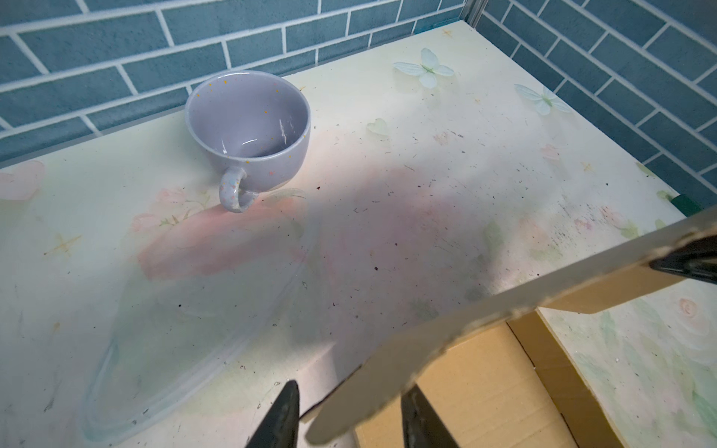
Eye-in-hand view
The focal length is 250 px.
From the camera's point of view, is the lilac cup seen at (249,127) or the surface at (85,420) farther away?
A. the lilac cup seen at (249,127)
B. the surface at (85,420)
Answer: A
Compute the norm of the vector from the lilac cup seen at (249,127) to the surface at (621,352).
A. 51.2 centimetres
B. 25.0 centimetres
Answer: A
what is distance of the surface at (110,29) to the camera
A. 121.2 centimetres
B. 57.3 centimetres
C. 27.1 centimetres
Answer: C
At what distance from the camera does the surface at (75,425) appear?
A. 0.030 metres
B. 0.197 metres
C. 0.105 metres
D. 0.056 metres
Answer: B
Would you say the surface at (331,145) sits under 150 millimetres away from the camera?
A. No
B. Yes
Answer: A
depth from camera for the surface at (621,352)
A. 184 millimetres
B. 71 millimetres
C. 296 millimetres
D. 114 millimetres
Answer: C
